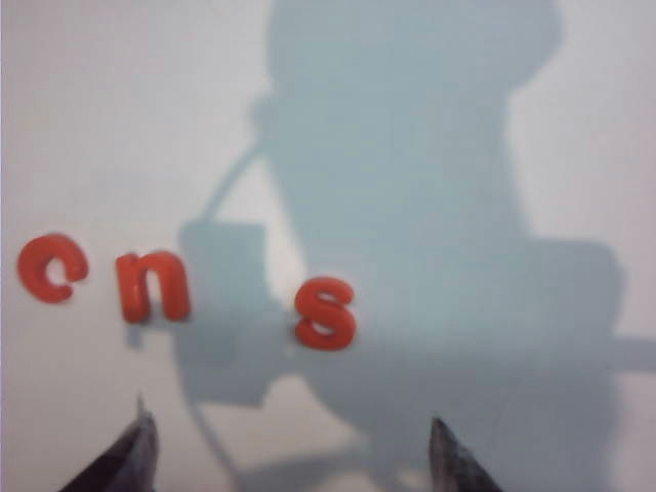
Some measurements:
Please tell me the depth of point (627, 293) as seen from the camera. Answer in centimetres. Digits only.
14.1
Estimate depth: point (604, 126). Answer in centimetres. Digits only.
13.4
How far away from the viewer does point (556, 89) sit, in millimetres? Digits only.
134
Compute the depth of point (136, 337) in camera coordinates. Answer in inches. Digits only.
6.6
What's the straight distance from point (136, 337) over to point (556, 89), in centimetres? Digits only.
15.8
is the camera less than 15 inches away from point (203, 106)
yes
